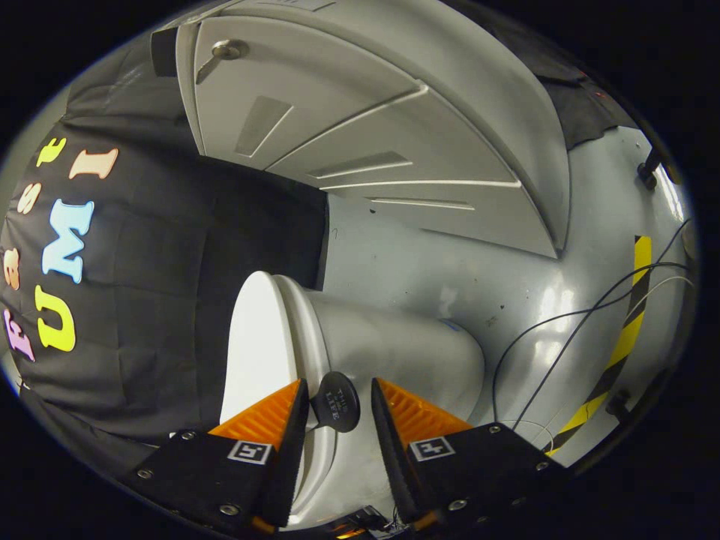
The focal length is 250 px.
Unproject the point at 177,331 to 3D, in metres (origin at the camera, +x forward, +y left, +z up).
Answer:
(0.710, 0.682, -0.262)

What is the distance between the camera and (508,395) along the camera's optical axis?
410 millimetres

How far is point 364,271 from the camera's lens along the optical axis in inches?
33.24

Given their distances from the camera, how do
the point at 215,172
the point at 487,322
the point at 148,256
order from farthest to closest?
1. the point at 215,172
2. the point at 148,256
3. the point at 487,322

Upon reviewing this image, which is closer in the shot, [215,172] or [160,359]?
[160,359]

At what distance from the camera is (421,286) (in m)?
0.66

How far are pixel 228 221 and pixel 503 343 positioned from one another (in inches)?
39.57

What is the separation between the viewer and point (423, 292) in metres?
0.65

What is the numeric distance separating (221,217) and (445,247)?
806 mm

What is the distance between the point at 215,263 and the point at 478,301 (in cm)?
88.0

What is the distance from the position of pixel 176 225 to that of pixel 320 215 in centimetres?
64.6

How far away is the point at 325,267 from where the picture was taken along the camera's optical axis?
41.01 inches

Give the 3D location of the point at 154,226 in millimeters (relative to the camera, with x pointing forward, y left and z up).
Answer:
(661, 754, 200)

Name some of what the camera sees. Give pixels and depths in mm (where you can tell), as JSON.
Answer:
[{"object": "white ceramic toilet bowl", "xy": [402, 356]}, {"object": "shiny grey floor", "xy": [499, 277], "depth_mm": 488}, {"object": "glossy white plastic toilet lid", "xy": [256, 349]}, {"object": "yellow-and-black hazard tape strip", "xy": [627, 330]}, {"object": "white panelled door", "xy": [379, 127]}]

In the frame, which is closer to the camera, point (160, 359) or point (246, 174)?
point (160, 359)

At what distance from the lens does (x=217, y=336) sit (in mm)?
808

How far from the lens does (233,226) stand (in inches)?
33.97

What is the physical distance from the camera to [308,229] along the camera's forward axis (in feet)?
3.54
